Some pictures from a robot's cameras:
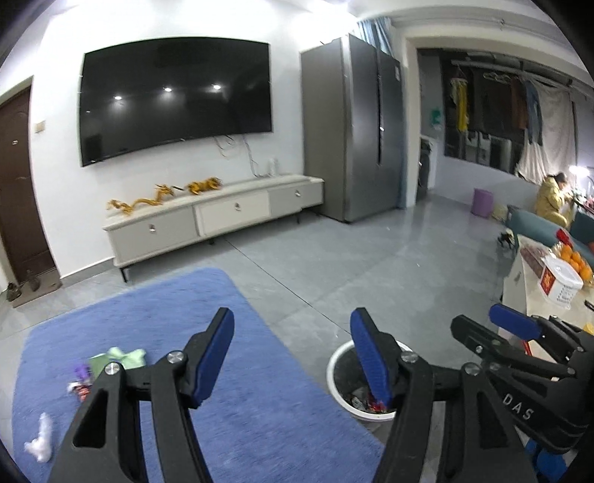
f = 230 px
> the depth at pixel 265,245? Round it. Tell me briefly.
I'd estimate 1.7 m.
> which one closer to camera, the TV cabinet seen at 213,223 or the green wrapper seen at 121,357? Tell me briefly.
The green wrapper is closest.
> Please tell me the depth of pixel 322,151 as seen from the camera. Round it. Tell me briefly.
About 2.0 m.
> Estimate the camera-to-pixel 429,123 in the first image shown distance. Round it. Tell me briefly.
That's 3.0 m.
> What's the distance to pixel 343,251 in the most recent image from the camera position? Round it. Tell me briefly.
Roughly 1.6 m.
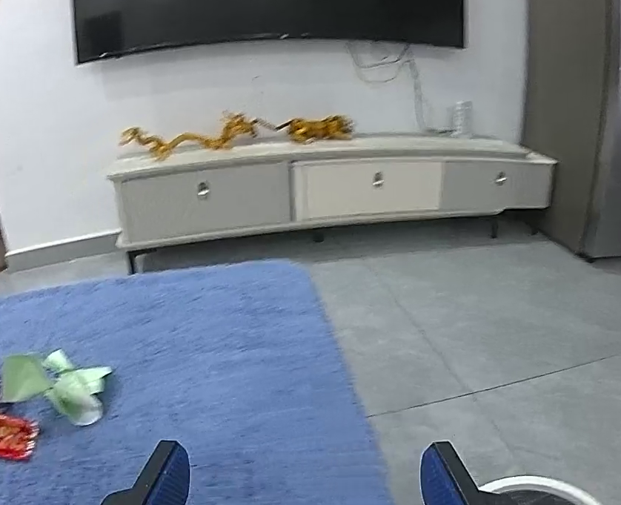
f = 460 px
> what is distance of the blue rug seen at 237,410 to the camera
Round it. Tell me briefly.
I'd estimate 0.3 m.
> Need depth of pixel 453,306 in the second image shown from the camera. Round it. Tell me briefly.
Maybe 1.4 m.
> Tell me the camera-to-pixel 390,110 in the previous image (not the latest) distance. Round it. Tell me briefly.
1.9 m from the camera.
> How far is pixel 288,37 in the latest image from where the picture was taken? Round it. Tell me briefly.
Depth: 1.6 m.
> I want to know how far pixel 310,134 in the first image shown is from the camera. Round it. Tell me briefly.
Close to 2.0 m.
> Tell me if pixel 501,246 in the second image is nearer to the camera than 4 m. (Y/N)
Y
